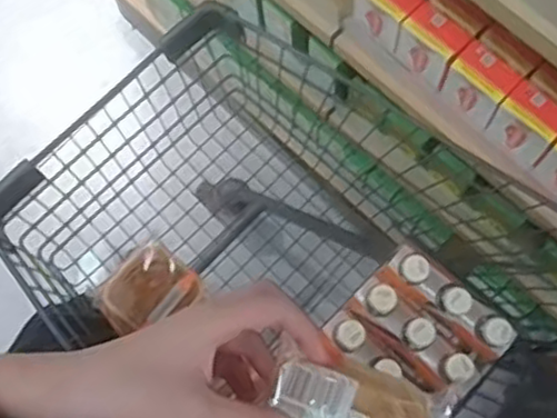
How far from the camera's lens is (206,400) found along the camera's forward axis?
0.365m

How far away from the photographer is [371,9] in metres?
0.779

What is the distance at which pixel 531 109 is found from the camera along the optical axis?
71.2 cm

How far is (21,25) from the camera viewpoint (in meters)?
1.670

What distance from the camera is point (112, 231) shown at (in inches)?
39.27

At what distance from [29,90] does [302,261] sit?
0.905 meters

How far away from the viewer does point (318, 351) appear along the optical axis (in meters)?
0.399

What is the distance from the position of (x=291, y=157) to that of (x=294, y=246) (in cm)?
12.9

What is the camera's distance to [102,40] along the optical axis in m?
1.612

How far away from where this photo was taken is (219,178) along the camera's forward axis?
40.74 inches

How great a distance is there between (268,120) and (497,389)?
1.573 feet

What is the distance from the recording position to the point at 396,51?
79.8cm

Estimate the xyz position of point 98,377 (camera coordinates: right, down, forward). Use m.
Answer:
(-0.086, 0.081, 0.358)

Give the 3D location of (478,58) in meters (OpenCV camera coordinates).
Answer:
(0.207, -0.155, 0.726)

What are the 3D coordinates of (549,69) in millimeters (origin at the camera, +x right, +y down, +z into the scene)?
(279, -143, 717)
